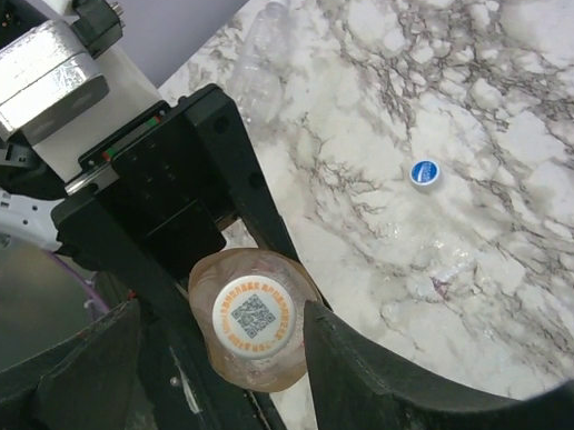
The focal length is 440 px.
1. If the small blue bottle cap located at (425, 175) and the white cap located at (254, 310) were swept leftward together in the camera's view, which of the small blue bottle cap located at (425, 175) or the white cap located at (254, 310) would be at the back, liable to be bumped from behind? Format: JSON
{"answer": "the small blue bottle cap"}
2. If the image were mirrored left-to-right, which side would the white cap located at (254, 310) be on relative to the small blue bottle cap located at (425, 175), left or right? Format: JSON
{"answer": "right"}
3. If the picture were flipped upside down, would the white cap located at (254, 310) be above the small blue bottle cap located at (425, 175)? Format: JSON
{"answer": "yes"}
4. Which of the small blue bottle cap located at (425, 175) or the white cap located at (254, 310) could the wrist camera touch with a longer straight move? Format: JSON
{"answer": "the small blue bottle cap"}
